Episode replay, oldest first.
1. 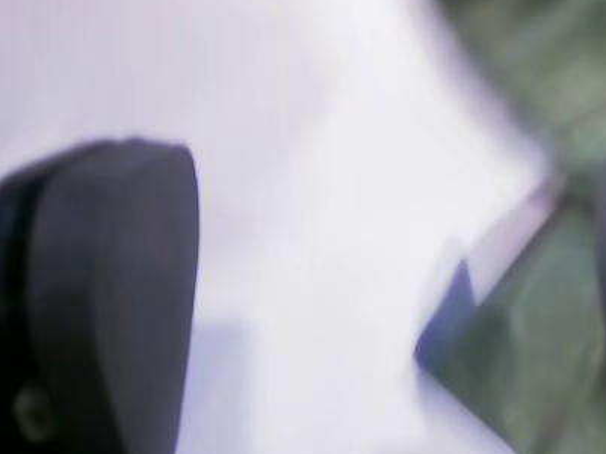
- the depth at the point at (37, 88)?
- 208mm or so.
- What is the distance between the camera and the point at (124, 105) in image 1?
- Looks like 209mm.
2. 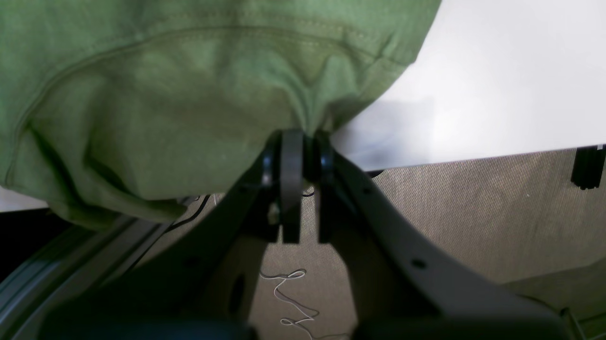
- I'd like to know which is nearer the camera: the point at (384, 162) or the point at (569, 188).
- I'd say the point at (384, 162).
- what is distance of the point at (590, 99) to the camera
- 96mm from the camera.
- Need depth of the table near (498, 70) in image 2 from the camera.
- Its depth is about 97mm.
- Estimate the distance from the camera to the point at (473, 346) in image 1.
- Around 221mm.
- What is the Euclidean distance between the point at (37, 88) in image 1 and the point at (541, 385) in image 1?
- Roughly 150mm in a straight line.
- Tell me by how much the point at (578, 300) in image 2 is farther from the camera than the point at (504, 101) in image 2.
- by 835mm
